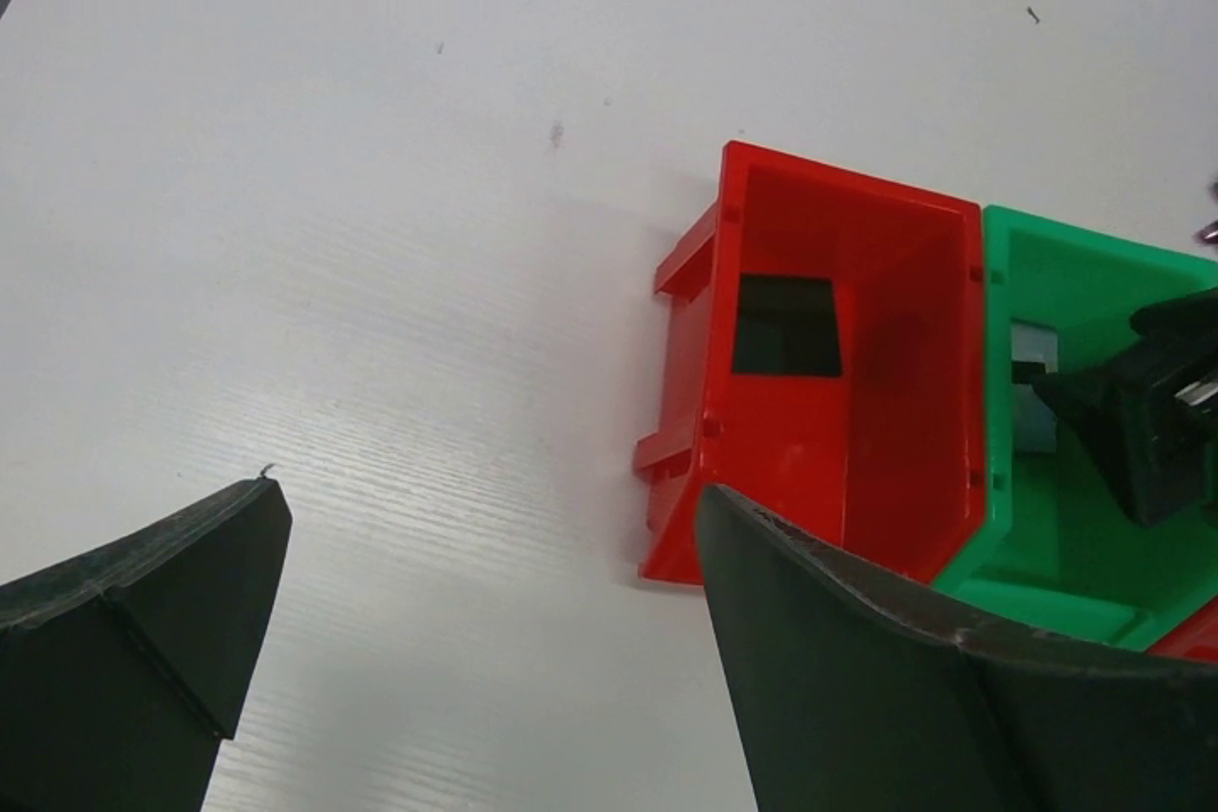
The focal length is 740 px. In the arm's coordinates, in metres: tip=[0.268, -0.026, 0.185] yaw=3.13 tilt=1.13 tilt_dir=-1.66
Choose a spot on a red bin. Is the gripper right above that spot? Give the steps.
Red bin: at (821, 278)
Where the gripper would land: (437, 546)
Error right in the picture ≈ 0.192 m
Error up in the picture ≈ 0.139 m
Picture right, in the arm's axes = (cos(yaw), sin(yaw)) = (cos(3.13), sin(3.13)) = (-1.000, 0.012)
Picture up, in the arm's axes = (-sin(yaw), cos(yaw)) = (-0.012, -1.000)
Move = error right × picture right + error up × picture up = 0.192 × (-1.000, 0.012) + 0.139 × (-0.012, -1.000) = (-0.194, -0.137) m
Goal = tip + move = (0.268, -0.026) + (-0.194, -0.137) = (0.074, -0.163) m
Distance to move = √((-0.194)² + (-0.137)²) = 0.237 m
Lined up (within 0.02 m)? 0.237 ≥ 0.02, so no
